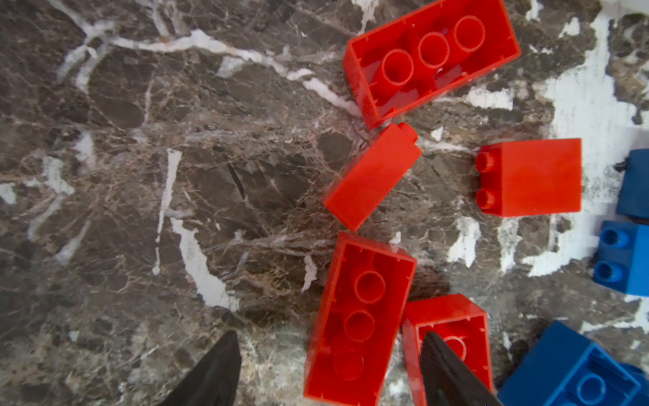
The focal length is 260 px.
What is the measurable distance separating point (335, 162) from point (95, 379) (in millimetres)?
151

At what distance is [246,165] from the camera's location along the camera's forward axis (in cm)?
12.5

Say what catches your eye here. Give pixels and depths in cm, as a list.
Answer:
- red oblong brick (358, 323): 11.4 cm

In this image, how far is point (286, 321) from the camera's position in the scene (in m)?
0.133

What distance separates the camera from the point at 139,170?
123 mm

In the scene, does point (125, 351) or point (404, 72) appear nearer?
point (404, 72)

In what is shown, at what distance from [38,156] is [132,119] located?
44 mm

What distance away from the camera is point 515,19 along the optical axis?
4.94 inches

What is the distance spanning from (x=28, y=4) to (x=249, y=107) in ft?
0.337

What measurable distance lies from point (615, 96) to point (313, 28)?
0.512 ft

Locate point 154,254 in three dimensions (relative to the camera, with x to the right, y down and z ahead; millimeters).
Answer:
(-80, 22, 127)

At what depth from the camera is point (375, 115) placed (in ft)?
0.338

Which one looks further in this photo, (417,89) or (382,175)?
(417,89)

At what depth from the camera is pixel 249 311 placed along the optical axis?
0.131 metres

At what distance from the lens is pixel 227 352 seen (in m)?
0.085

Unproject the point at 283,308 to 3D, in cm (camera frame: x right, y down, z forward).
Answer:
(-2.0, 4.8, 13.2)

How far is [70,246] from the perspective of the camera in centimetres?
12.4

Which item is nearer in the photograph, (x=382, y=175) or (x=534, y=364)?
(x=382, y=175)
